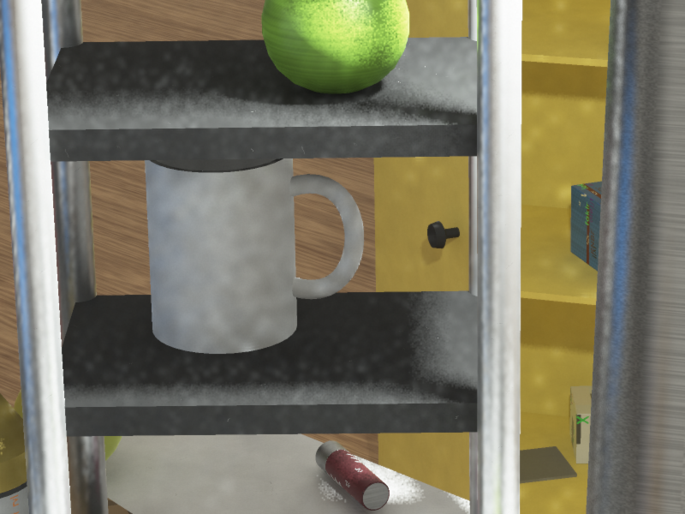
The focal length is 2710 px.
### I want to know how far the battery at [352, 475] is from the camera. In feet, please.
5.2

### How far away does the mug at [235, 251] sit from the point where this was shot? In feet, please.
4.5

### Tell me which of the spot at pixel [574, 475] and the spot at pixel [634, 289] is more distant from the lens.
spot at pixel [574, 475]

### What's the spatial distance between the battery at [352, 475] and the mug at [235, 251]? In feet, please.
0.8

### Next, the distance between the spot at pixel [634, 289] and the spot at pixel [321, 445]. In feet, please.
1.9

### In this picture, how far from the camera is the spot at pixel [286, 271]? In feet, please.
4.6

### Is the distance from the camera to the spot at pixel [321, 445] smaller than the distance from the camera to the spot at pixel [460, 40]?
Nope

